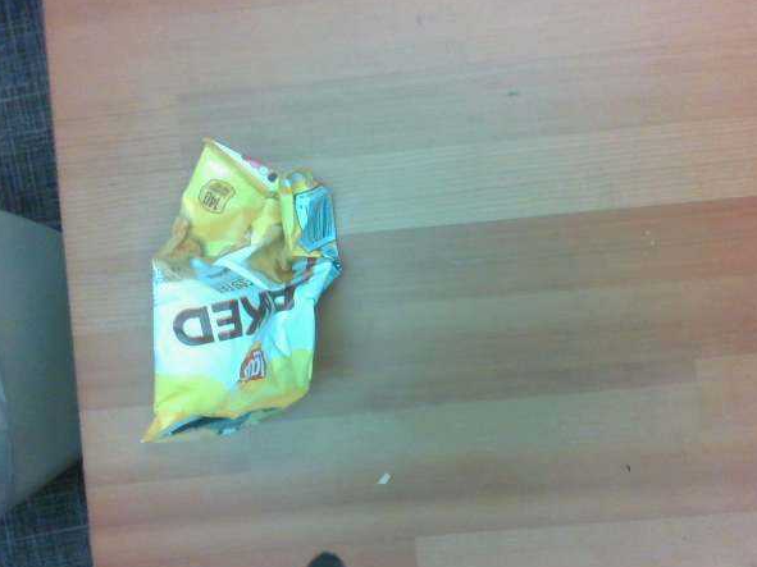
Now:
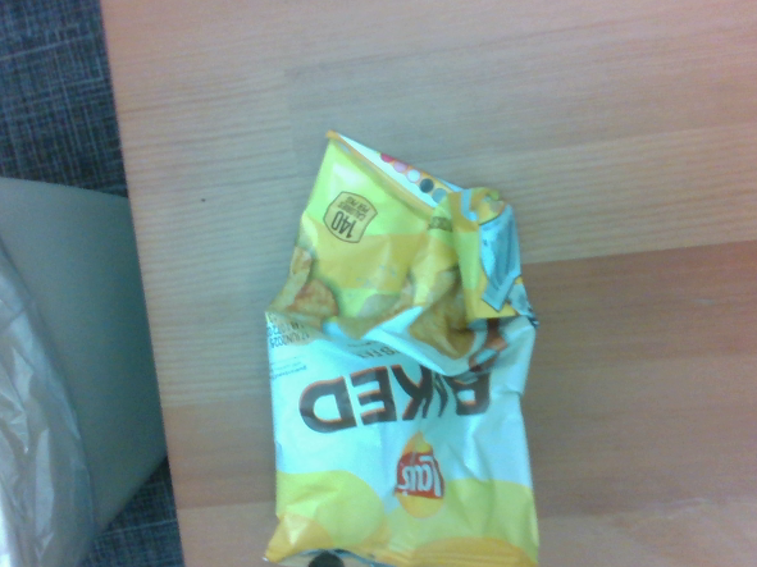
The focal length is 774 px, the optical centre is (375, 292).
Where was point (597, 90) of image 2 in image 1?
[386, 119]
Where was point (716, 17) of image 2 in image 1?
[463, 75]
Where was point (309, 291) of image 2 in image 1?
[184, 244]
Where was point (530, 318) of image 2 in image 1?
[333, 261]
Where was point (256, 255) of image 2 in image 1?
[149, 223]
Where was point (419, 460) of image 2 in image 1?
[253, 355]
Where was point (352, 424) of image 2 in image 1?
[212, 340]
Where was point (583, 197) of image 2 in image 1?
[377, 190]
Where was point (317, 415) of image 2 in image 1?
[185, 332]
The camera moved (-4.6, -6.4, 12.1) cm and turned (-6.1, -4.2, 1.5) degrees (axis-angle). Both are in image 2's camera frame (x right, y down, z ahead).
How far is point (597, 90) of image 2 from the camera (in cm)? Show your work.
Match in image 1: (386, 119)
Lens distortion: small
Corrected for the turn = (386, 119) rotated by (6.1, 4.2, -1.5) degrees = (438, 28)
Parallax in x = 438 - 597 = -159 px
Pixels from centre = 438 - 375 = 63 px
Depth = (focal length · move right - pixels from centre · move ahead) / parallax = (774 · (-4.6) - 63 · 12.1) / (-159) = (-3560.4 - 762.3) / (-159) = -4322.7 / (-159) = 27.2 cm
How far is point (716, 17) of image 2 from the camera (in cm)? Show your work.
Match in image 1: (463, 75)
Lens distortion: small
Corrected for the turn = (463, 75) rotated by (6.1, 4.2, -1.5) degrees = (518, -23)
Parallax in x = 518 - 716 = -198 px
Pixels from centre = 518 - 375 = 143 px
Depth = (focal length · move right - pixels from centre · move ahead) / parallax = (774 · (-4.6) - 143 · 12.1) / (-198) = (-3560.4 - 1730.3) / (-198) = -5290.7 / (-198) = 26.7 cm
